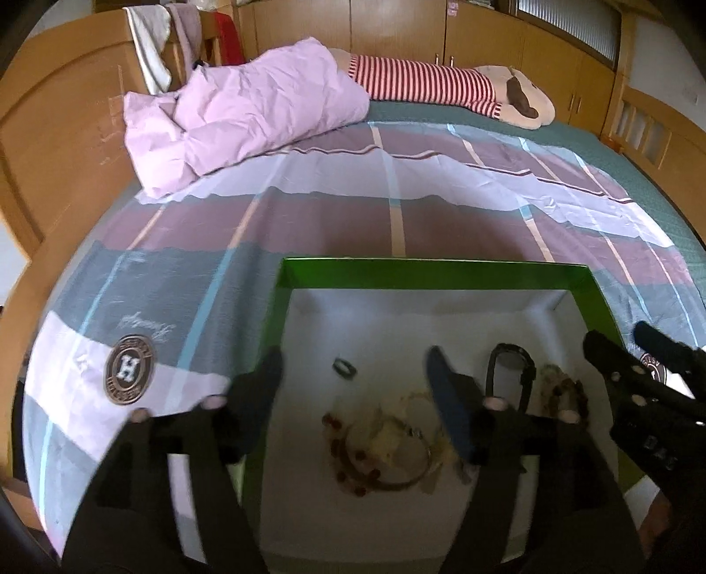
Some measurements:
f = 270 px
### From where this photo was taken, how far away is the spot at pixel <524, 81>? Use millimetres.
637 mm

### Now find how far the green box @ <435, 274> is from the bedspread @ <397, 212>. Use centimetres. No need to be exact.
17 cm

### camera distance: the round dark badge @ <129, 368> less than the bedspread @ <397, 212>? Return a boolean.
True

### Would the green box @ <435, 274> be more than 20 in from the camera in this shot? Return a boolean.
False

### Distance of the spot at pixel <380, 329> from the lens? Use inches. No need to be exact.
9 in

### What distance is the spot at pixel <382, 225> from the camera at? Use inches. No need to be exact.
13 in

